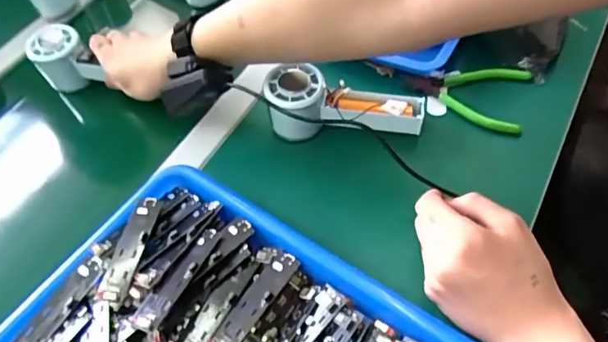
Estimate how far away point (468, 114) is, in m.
0.47
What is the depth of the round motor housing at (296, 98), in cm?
45.5
